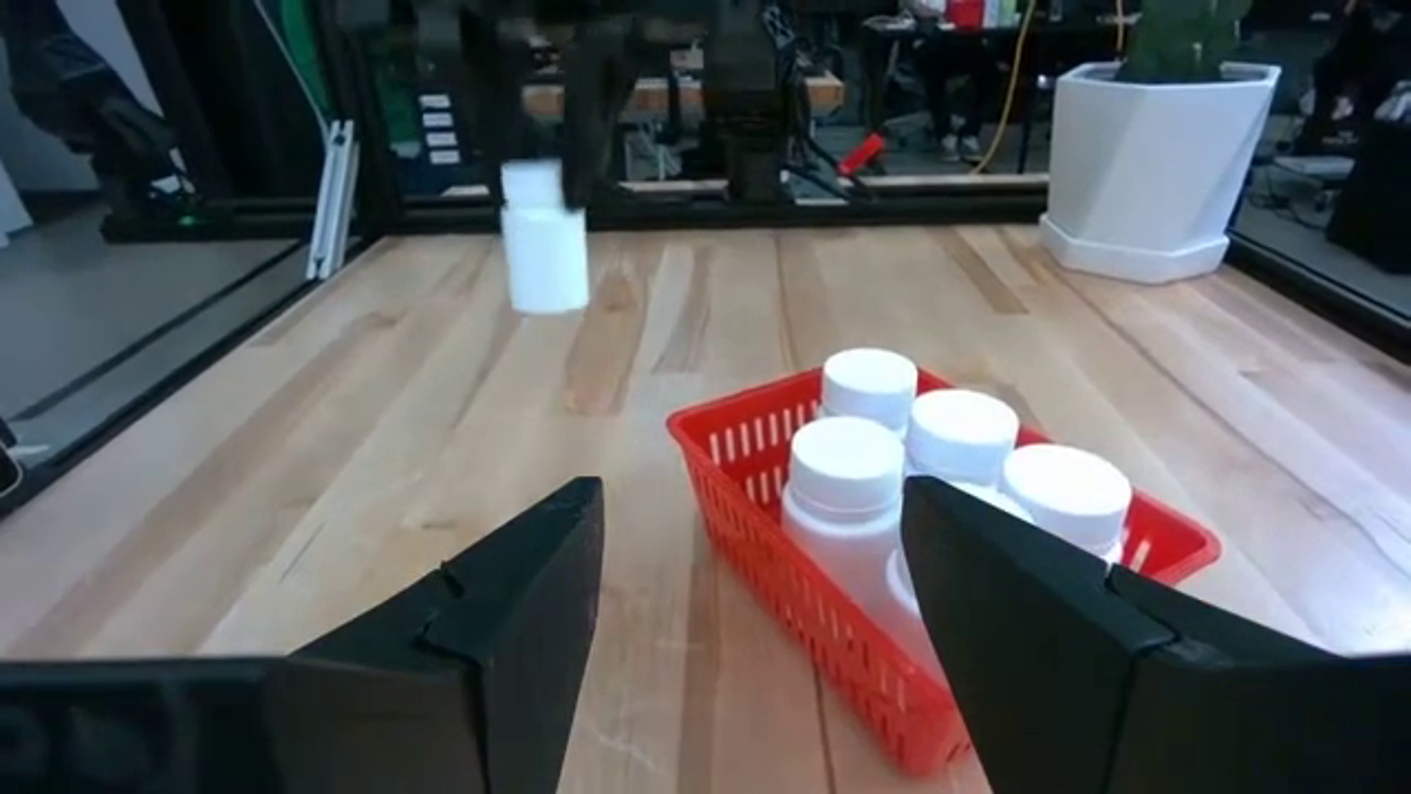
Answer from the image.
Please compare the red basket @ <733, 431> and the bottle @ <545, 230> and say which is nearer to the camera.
the red basket
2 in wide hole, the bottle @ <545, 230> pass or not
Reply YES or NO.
YES
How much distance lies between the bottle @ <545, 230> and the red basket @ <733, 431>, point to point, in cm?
approximately 13.9 cm
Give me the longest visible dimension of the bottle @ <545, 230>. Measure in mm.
approximately 72 mm
